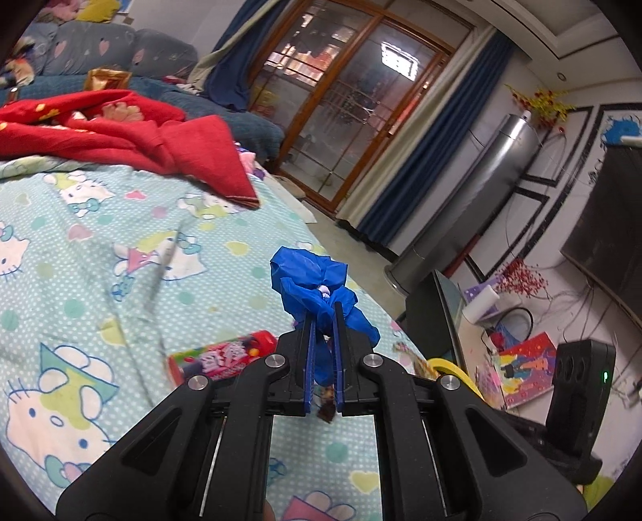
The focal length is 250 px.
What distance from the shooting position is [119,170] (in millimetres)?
261

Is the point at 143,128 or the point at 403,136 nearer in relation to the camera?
the point at 143,128

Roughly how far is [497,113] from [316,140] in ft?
6.017

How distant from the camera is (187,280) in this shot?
8.90 inches

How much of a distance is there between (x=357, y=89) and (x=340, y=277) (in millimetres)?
2536

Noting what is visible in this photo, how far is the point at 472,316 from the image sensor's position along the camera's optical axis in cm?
101.6

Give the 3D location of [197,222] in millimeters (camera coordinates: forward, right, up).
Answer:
(304, -167, 44)

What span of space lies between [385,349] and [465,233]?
5.803 feet

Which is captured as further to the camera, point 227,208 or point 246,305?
point 227,208

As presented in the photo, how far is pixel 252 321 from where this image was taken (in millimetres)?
237

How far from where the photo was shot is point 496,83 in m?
1.418

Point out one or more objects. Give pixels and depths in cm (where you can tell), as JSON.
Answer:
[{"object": "crumpled blue glove", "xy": [311, 281], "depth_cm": 12.9}, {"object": "red blanket", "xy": [120, 124]}]

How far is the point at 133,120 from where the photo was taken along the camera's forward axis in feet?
1.062

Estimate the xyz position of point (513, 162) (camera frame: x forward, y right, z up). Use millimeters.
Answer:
(1384, 1499, 723)

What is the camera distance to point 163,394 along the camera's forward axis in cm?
12.7

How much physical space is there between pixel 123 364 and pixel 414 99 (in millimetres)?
2565

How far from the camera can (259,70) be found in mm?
2045

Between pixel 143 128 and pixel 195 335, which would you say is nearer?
pixel 195 335
